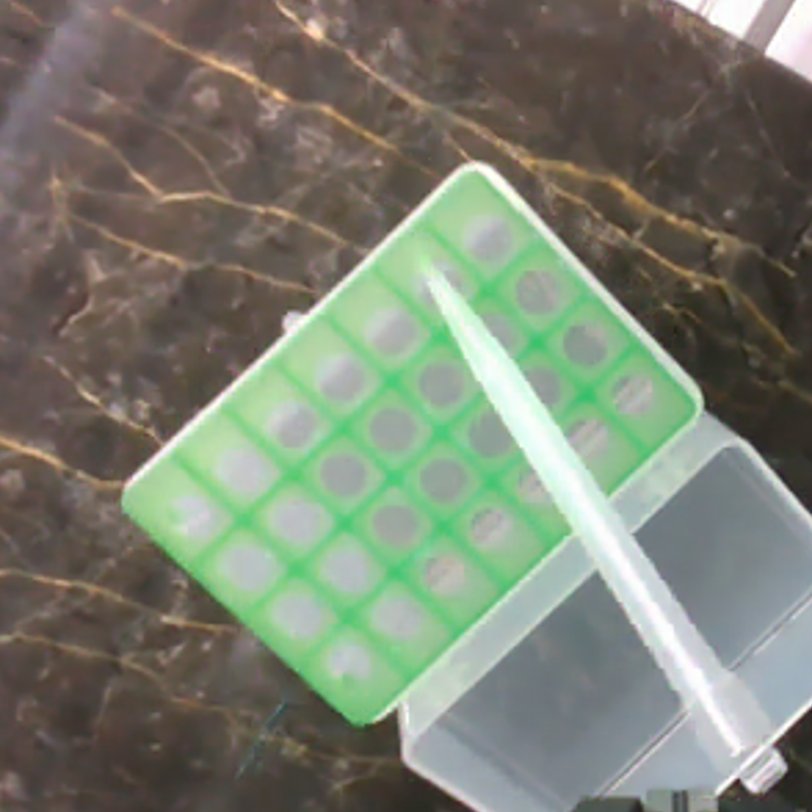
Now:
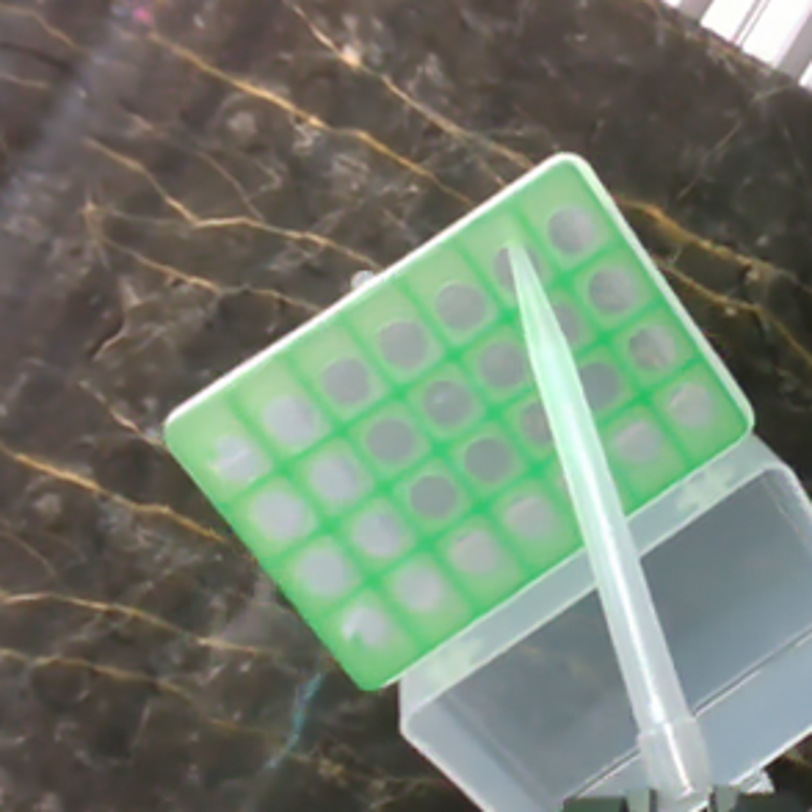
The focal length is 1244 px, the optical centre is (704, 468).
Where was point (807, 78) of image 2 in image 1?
[774, 47]
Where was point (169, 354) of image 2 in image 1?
[134, 330]
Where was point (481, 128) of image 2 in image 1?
[446, 101]
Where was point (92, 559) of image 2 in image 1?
[55, 535]
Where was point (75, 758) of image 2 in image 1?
[36, 737]
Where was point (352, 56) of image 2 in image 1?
[316, 30]
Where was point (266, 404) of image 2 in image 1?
moved
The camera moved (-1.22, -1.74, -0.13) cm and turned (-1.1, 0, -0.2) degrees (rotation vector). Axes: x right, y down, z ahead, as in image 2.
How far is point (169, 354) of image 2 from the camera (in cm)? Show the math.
In image 1: (134, 330)
Lens distortion: small
Corrected for the turn = (134, 330) rotated by (1.1, 0, 0.2) degrees = (133, 304)
Shift in y = 304 - 354 = -50 px
Pixels from centre = 304 - 468 = -164 px
Depth = (focal length · move down - pixels from centre · move ahead) / shift = (1244 · (-1.74) - (-164) · (-0.13)) / (-50) = (-2164.56 - 21.32) / (-50) = -2185.88 / (-50) = 43.7 cm
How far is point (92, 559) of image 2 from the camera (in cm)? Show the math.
In image 1: (55, 535)
Lens distortion: small
Corrected for the turn = (55, 535) rotated by (1.1, 0, 0.2) degrees = (55, 509)
Shift in y = 509 - 559 = -50 px
Pixels from centre = 509 - 468 = 41 px
Depth = (focal length · move down - pixels from centre · move ahead) / shift = (1244 · (-1.74) - 41 · (-0.13)) / (-50) = (-2164.56 - (-5.33)) / (-50) = -2159.23 / (-50) = 43.2 cm
